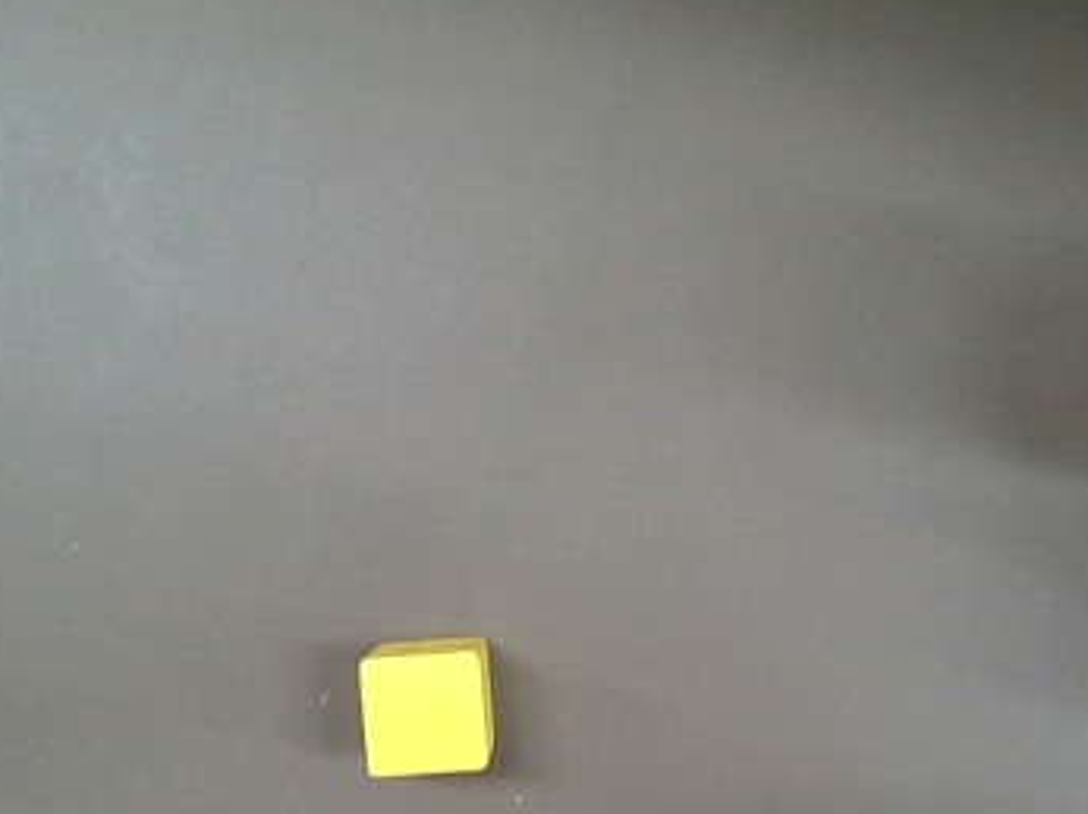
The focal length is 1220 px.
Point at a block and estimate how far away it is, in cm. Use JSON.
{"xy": [429, 721], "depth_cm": 49.4}
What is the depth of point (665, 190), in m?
0.53
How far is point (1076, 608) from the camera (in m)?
0.54
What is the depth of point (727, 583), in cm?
53.9
